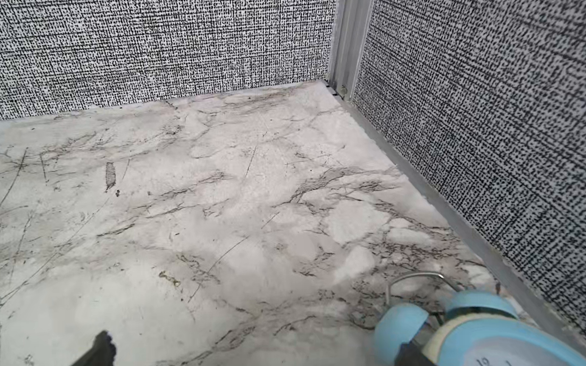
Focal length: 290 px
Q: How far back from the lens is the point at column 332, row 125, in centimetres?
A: 35.9 cm
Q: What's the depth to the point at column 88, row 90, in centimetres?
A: 38.2 cm
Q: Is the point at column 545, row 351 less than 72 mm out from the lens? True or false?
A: false
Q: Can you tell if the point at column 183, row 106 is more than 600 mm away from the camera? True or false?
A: false
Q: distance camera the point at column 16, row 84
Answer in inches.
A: 13.7 in
